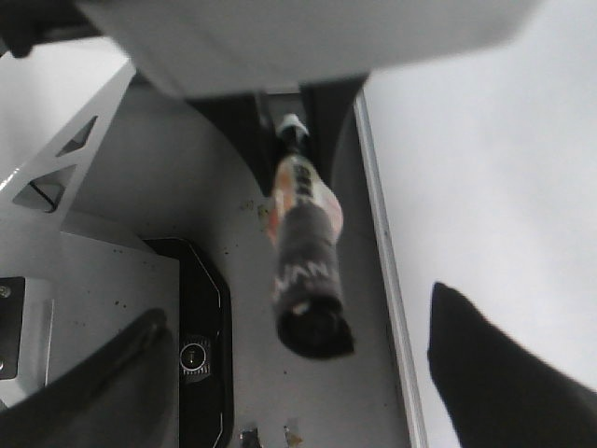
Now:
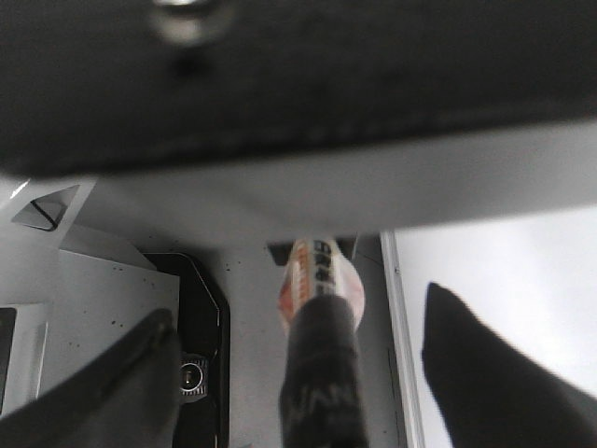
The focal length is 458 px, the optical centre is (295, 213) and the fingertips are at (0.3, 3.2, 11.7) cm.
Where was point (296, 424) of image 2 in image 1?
[281, 292]
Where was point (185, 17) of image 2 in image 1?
out of view
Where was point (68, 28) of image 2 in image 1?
out of view
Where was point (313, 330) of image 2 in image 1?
[293, 228]
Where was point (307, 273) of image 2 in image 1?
[289, 191]
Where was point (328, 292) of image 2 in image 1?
[307, 202]
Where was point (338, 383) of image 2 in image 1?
[314, 261]
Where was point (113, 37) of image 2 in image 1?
out of view
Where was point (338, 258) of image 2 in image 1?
[318, 183]
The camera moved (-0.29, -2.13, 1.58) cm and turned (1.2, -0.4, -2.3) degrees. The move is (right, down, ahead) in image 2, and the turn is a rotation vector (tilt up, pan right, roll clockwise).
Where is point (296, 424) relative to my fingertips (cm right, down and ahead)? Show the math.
Same point in image 1: (281, 292)
Lens distortion: small
Corrected for the turn = (281, 292) rotated by (-1.2, 0.4, 2.3) degrees = (281, 301)
Disparity in y = 301 - 424 = -123 px
Pixels from centre = 301 - 213 = 88 px
Depth = (focal length * move down - pixels from centre * move ahead) / disparity = (458 * (-2.13) - 88 * 1.58) / (-123) = (-975.54 - 139.04) / (-123) = -1114.58 / (-123) = 9.1 cm
Right of the camera = (x - centre x) * depth / focal length = (296 - 295) * 9.1 / 458 = 0.0 cm
Down from the camera = (y - centre y) * depth / focal length = (424 - 213) * 9.1 / 458 = 4.2 cm
From the fingertips = (right, down, depth) - fingertips = (0.0, 4.2, 9.1) - (0.3, 3.2, 11.7) = (-0.3, 1.0, -2.6) cm
Would the fingertips close on that exact spot? maybe
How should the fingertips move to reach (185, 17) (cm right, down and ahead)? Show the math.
Same point in image 1: out of view, so can't triangulate
Depth by eye ~ 10.0 cm
Right of the camera = (x - centre x) * depth / focal length = (185 - 295) * 10.0 / 458 = -2.4 cm
Down from the camera = (y - centre y) * depth / focal length = (17 - 213) * 10.0 / 458 = -4.3 cm
From the fingertips = (right, down, depth) - fingertips = (-2.4, -4.3, 10.0) - (0.3, 3.2, 11.7) = (-2.7, -7.5, -1.7) cm
Would the fingertips close on that exact spot? no
